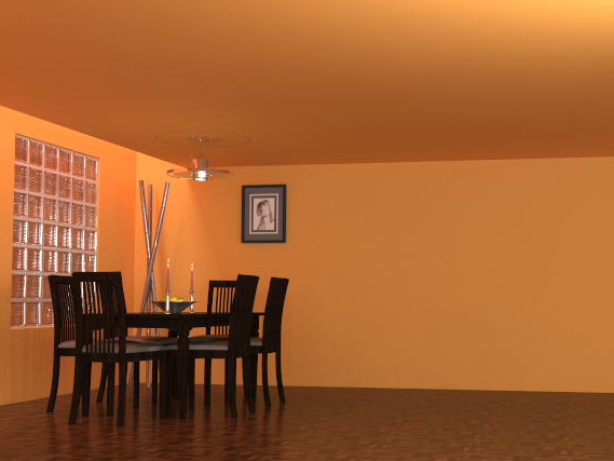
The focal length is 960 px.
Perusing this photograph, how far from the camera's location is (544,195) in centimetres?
695

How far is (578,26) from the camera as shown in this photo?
365 centimetres

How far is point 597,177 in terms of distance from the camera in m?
6.85

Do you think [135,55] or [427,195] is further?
[427,195]

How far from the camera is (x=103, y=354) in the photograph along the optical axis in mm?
5112

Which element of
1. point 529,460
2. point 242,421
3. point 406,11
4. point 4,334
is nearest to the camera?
point 406,11

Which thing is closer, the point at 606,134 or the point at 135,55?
the point at 135,55

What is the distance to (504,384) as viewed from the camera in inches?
273

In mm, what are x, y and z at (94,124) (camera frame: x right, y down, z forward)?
(-1279, -639, 5952)

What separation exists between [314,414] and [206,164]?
1.83 m

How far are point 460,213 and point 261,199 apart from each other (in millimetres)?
1568

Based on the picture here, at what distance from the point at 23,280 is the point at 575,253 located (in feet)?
12.5

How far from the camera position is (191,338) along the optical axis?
255 inches

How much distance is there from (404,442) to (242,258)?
343 cm

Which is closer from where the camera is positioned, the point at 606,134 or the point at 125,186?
the point at 606,134

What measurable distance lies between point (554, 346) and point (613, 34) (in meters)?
3.56

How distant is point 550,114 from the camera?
5.37 metres

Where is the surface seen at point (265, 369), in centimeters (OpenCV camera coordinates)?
(-25, 86, 594)

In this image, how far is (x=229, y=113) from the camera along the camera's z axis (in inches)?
218

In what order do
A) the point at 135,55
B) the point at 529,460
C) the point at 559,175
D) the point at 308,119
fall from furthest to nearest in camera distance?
the point at 559,175, the point at 308,119, the point at 135,55, the point at 529,460

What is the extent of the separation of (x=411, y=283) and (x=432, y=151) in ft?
3.47

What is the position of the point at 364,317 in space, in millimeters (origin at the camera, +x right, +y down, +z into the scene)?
(437, 666, 7272)

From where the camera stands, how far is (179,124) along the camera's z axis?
19.3 ft
